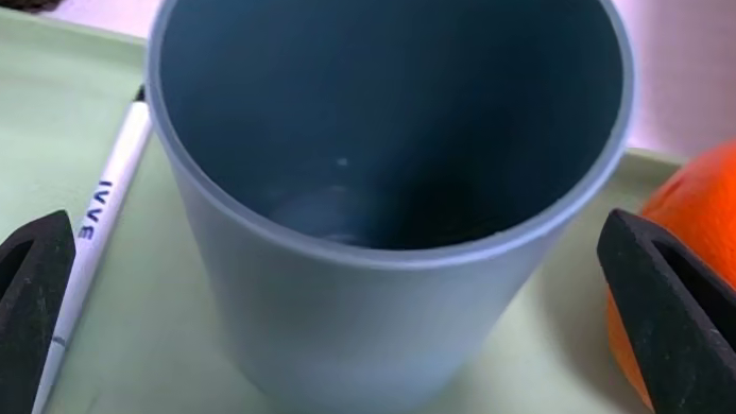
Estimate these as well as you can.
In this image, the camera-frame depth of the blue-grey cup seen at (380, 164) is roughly 0.186 m.
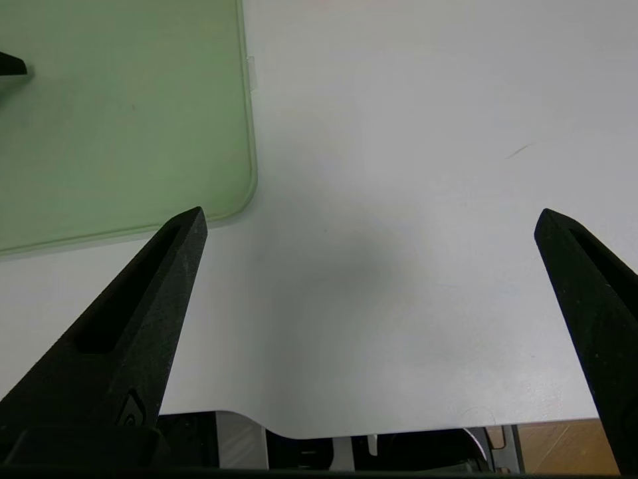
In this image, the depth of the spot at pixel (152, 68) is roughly 0.380 m.
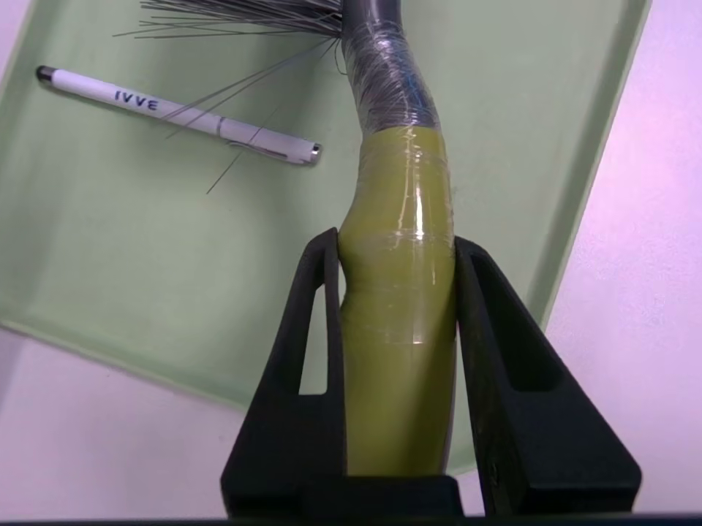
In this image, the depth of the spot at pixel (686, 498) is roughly 0.204 m.
